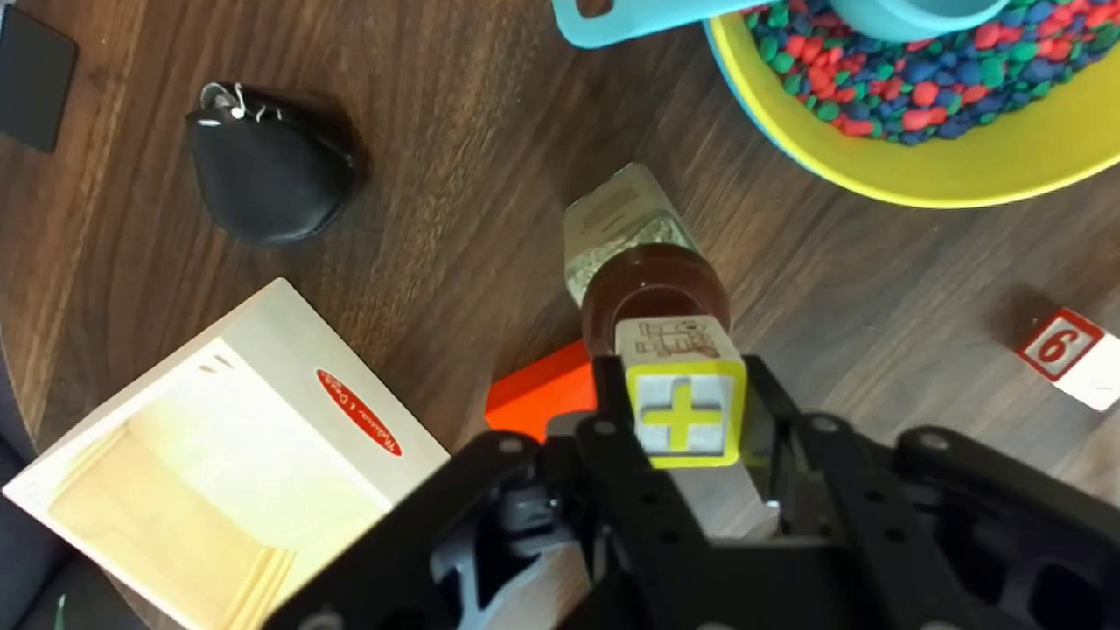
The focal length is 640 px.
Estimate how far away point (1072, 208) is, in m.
0.284
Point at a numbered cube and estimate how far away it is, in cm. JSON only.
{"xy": [1074, 356], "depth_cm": 29.2}
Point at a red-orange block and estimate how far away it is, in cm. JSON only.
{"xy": [543, 391], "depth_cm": 29.0}
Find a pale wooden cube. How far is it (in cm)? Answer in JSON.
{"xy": [680, 411], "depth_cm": 15.2}
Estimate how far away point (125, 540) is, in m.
0.300
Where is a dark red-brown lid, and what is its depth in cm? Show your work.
Location: (647, 283)
Opposite edges: (581, 310), (719, 280)
Size in pixels = √((719 - 581)² + (310 - 280)²) = 141 px
True size ≈ 4.2 cm
Distance from the camera = focal length · true size / size in pixels = 640 · 4.2 / 141 = 19.1 cm
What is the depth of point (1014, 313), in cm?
30.8
